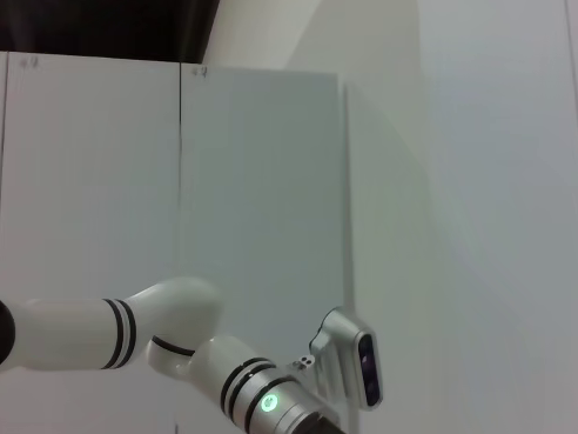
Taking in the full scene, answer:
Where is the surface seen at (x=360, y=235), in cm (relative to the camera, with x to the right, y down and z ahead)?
(15.2, 4.0, 151.4)

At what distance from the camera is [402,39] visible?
52.04 inches

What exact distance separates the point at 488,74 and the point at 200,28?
3008 mm

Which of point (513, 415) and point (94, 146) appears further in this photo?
point (94, 146)

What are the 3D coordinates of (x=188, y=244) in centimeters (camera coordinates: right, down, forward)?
(-21.7, 5.9, 154.5)

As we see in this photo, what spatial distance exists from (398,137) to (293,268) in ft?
1.333

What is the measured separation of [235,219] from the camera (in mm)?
1572

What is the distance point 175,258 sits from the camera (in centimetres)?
153.4

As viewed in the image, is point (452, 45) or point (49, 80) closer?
point (452, 45)

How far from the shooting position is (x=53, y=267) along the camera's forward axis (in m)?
1.497

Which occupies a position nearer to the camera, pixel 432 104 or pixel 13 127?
pixel 432 104

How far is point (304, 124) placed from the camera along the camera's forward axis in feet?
5.405

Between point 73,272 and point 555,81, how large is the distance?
1046mm

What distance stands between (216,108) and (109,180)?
287 millimetres

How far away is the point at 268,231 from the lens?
5.167 ft

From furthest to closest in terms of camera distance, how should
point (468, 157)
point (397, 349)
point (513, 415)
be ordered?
point (397, 349) → point (468, 157) → point (513, 415)

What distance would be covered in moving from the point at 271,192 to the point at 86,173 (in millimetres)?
400

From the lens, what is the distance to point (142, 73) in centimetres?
162.8

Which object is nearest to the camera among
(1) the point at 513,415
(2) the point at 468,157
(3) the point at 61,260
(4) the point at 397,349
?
(1) the point at 513,415

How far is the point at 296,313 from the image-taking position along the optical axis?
1.535 metres

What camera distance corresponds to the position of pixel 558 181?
2.678 feet

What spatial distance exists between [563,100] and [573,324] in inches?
10.02

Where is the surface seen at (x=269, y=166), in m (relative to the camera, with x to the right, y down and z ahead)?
(-0.044, -0.114, 1.613)
